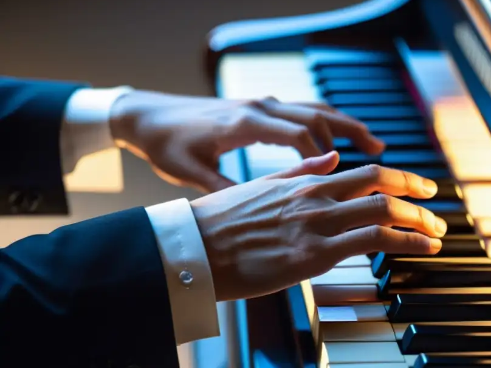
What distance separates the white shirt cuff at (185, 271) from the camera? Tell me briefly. Close to 758 mm.
